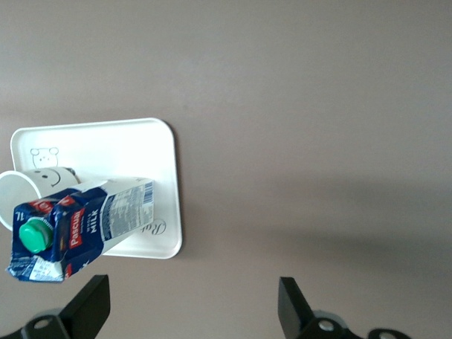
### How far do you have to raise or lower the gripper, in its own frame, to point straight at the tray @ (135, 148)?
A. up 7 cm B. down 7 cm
A

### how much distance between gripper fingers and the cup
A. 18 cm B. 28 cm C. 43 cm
C

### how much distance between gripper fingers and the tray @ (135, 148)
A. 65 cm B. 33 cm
B

